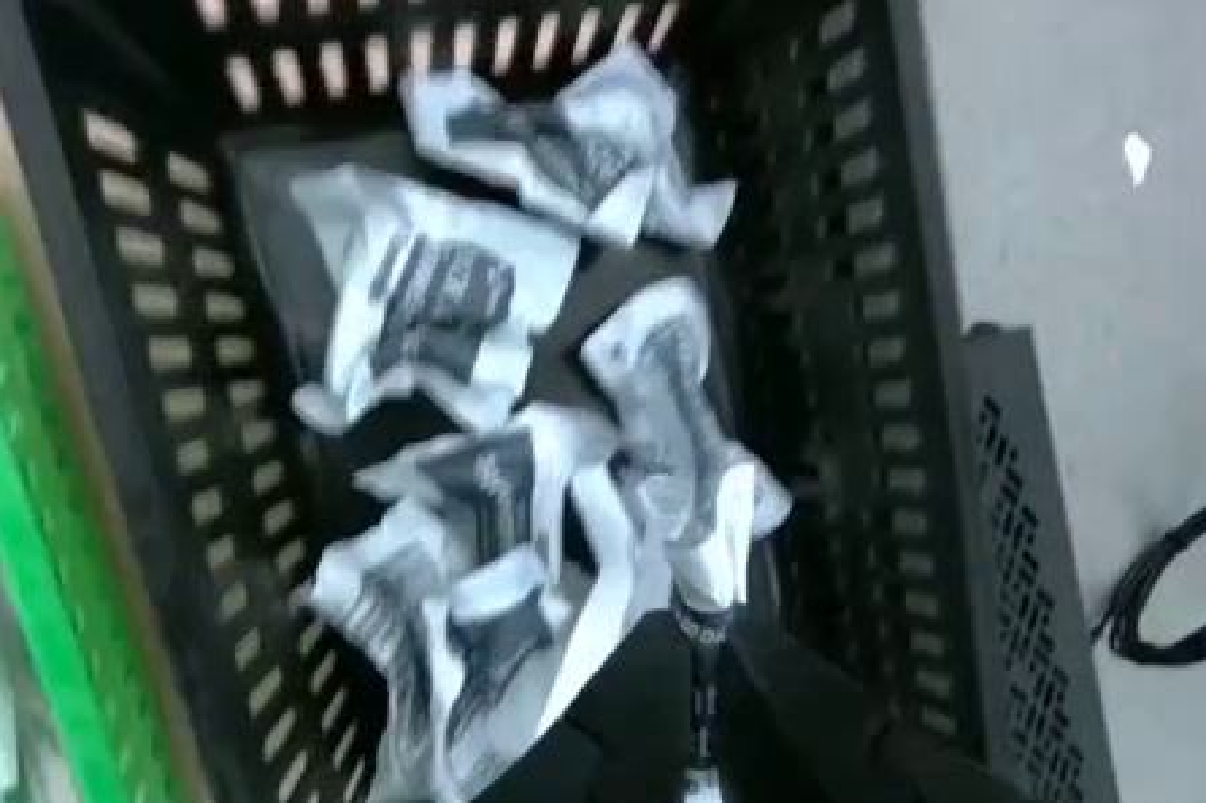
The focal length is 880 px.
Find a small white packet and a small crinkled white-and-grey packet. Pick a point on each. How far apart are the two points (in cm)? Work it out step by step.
Small white packet: at (498, 620), depth ≈ 14.9 cm
Small crinkled white-and-grey packet: at (582, 152), depth ≈ 14.7 cm
Difference across the image ≈ 8.0 cm
Depth difference = 14.9 - 14.7 = 0.2 cm
Straight-line distance = sqrt(difference across the image^2 + depth difference^2) = sqrt(8.0^2 + 0.2^2) = 8.0 cm
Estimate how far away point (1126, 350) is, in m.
1.10
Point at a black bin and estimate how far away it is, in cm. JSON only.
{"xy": [144, 79], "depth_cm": 11.9}
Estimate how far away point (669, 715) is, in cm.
7.4
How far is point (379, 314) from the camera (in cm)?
14.3
